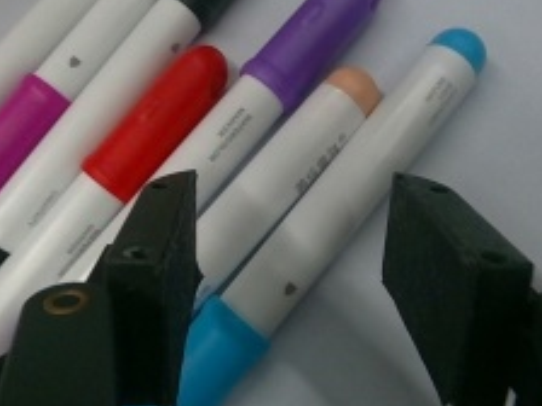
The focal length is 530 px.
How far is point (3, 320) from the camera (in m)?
0.129
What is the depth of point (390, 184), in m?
0.126
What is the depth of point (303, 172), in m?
0.129
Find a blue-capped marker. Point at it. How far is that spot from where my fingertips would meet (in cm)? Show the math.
Where the fingertips would meet: pixel (283, 205), depth ≈ 11.2 cm
Blue-capped marker: pixel (240, 317), depth ≈ 11.7 cm
Ahead = object depth − fingertip depth = 11.7 − 11.2 = 0.5 cm
Right of the fingertips ≈ -0.9 cm
Down from the fingertips ≈ 2.5 cm
Distance = √(ahead² + right² + down²) = √(0.5² + (-0.9)² + 2.5²) = 2.7 cm
